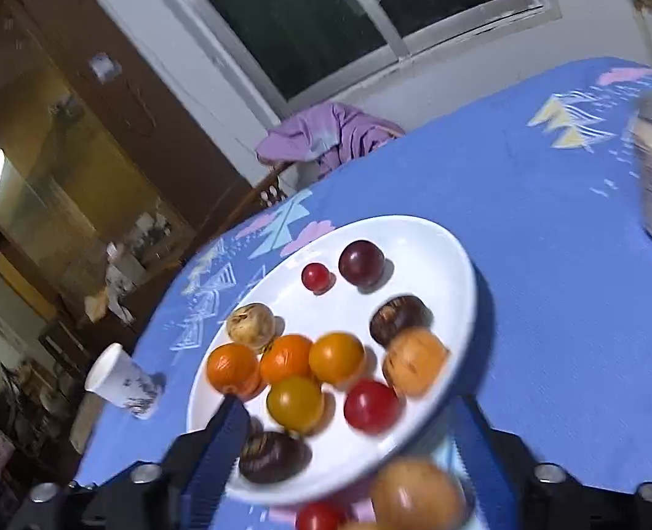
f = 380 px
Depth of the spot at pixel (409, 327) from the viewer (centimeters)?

roughly 23 cm

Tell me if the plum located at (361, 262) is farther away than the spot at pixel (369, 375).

yes

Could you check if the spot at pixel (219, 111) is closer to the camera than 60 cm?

no

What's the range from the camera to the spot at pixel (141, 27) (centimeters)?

roughly 117 cm

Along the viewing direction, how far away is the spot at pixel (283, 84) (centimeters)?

roughly 144 cm

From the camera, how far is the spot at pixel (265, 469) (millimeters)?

roughly 207 mm

